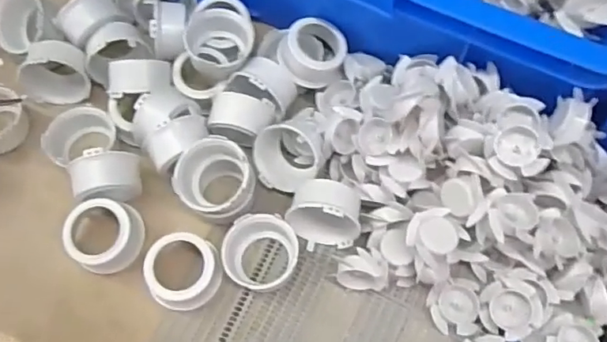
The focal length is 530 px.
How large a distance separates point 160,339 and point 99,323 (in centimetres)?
4.7

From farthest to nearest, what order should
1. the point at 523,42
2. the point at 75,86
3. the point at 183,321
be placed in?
the point at 75,86 > the point at 183,321 > the point at 523,42

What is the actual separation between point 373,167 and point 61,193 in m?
0.245

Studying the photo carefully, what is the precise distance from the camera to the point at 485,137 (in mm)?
358

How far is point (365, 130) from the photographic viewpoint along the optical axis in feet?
1.314

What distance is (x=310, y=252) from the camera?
1.291 ft

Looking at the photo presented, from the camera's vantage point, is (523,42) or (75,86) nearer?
(523,42)

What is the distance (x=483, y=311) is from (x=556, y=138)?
126 mm

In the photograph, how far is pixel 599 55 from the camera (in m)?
0.329

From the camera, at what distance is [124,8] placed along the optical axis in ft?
1.505

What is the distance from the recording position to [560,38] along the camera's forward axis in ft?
1.105

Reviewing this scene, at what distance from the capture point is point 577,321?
1.206 ft

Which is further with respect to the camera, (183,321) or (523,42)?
(183,321)

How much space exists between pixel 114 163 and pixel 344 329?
0.207m

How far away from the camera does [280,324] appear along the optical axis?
37.5 cm

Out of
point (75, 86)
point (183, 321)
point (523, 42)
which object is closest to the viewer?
point (523, 42)

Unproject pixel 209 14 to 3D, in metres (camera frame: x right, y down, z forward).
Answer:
(-0.075, -0.126, 0.426)

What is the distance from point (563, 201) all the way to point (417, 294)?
119 millimetres

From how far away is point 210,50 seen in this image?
442 millimetres

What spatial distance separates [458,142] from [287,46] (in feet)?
0.499

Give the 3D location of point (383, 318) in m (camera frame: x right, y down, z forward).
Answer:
(0.057, 0.105, 0.378)

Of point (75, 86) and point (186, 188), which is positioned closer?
point (186, 188)

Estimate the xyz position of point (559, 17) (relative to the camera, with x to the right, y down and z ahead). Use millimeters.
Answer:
(170, -102, 350)
